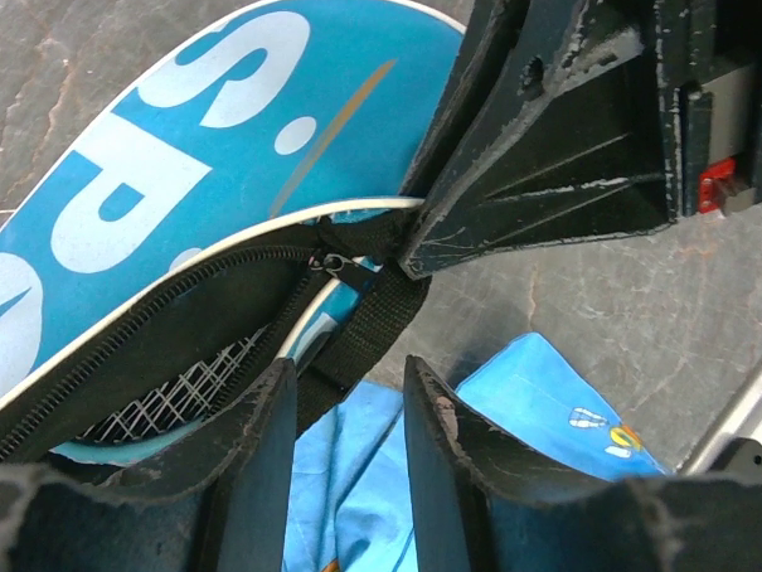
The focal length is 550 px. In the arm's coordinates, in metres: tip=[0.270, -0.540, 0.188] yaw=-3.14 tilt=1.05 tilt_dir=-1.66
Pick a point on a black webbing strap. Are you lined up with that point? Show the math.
Black webbing strap: at (386, 310)
Spot straight below the gripper: (337, 374)
Gap right in the image: about 0.016 m
Gap up in the image: about 0.020 m
Image right, in the arm's axes = (cos(yaw), sin(yaw)) = (cos(-3.14), sin(-3.14)) = (-1.000, -0.002)
Image up, in the arm's axes = (-sin(yaw), cos(yaw)) = (0.002, -1.000)
Move = gap right * image right + gap up * image up = 0.016 * (-1.000, -0.002) + 0.020 * (0.002, -1.000) = (-0.016, -0.020) m
Target = tip + move = (0.270, -0.540) + (-0.016, -0.020) = (0.254, -0.560) m
Distance to move = sqrt((-0.016)^2 + (-0.020)^2) = 0.026 m
Lined up (within 0.02 m)? 0.026 >= 0.02, so no
